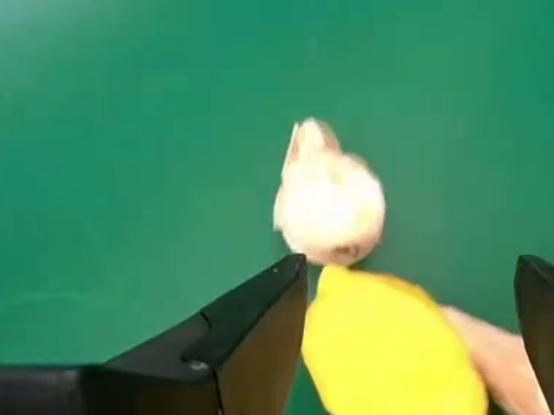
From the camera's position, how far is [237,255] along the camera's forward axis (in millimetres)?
189

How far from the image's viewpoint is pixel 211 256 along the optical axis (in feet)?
0.621

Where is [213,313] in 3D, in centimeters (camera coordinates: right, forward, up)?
(-1.0, 7.9, -1.7)

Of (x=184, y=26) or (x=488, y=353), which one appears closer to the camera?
(x=488, y=353)

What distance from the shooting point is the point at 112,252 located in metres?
0.193

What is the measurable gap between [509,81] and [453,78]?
2.8cm

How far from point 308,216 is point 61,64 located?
14.3 cm

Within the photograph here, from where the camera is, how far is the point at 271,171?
0.658 feet

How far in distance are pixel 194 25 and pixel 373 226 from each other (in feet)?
0.451

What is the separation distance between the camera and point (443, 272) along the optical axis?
181 mm

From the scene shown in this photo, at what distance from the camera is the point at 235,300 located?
0.083 metres

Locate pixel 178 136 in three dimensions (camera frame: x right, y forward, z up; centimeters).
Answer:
(-4.1, 21.0, 3.1)

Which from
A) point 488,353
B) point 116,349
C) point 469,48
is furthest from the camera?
point 469,48

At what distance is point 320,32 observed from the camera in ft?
0.742

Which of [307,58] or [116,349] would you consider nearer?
[116,349]

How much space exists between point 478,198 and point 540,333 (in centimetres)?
11.9

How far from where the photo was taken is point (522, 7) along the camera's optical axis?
8.94 inches

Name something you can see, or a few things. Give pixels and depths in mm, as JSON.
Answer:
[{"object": "lemon", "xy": [386, 366], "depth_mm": 138}]
